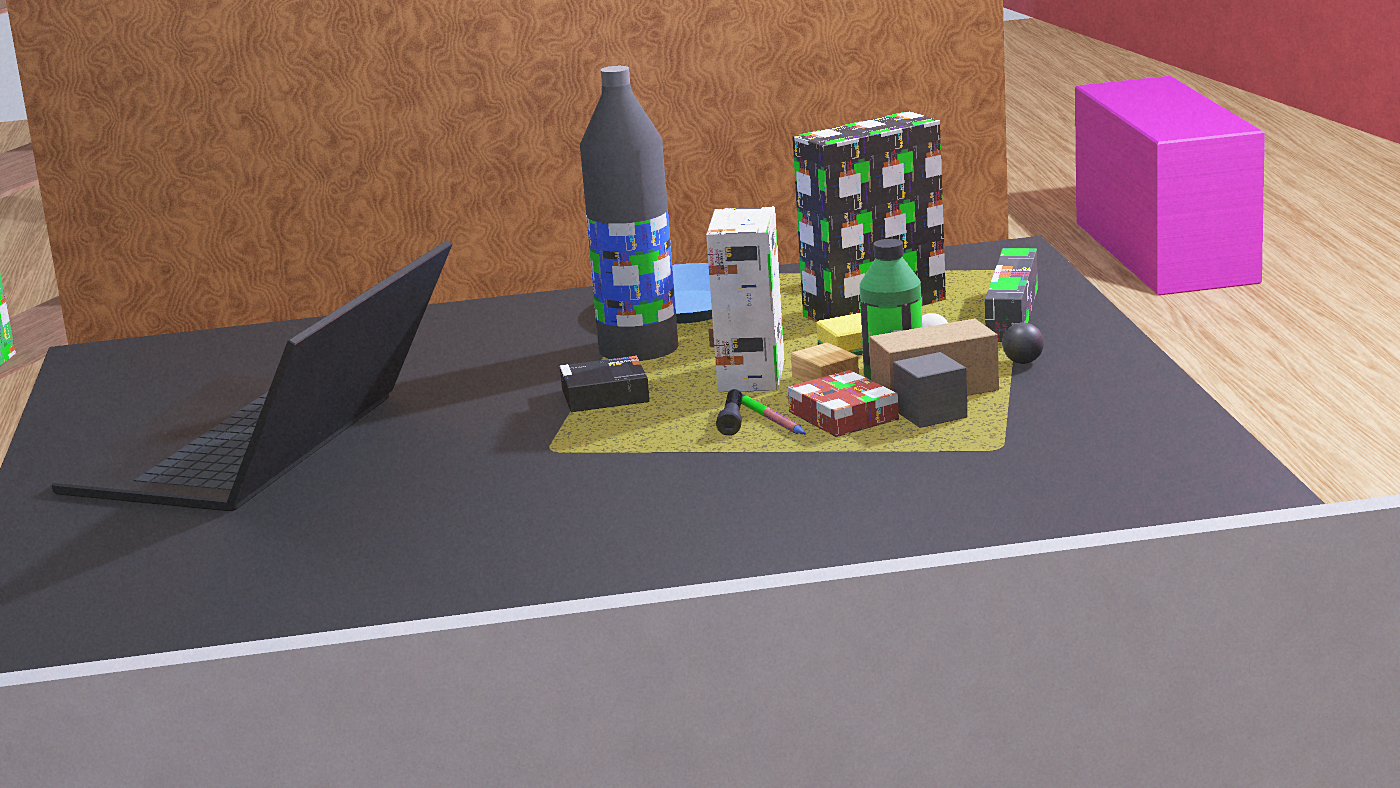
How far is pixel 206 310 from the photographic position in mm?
2804

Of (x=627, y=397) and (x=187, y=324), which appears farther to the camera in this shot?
(x=187, y=324)

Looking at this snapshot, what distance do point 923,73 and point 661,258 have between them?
2.041ft

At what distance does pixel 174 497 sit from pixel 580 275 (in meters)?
0.87

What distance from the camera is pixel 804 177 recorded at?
7.958 ft

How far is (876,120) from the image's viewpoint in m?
2.46

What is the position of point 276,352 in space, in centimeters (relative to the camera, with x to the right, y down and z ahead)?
(-48.0, -4.7, 251.5)

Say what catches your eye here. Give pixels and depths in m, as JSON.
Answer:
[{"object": "block", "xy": [822, 362], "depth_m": 2.274}, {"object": "bottle", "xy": [888, 296], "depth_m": 2.249}]

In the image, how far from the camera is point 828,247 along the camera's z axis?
2418mm

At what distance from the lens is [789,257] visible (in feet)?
9.49

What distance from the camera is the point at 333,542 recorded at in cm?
200.2

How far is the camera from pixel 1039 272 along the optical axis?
8.498 feet

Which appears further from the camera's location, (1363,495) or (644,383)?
(1363,495)

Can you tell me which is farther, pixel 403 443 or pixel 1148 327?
pixel 1148 327

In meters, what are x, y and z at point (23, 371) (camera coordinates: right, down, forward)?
(-1.346, -0.045, 4.418)

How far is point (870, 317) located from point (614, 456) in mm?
315

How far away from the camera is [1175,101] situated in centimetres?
453.6

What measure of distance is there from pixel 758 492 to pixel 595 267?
44.5cm
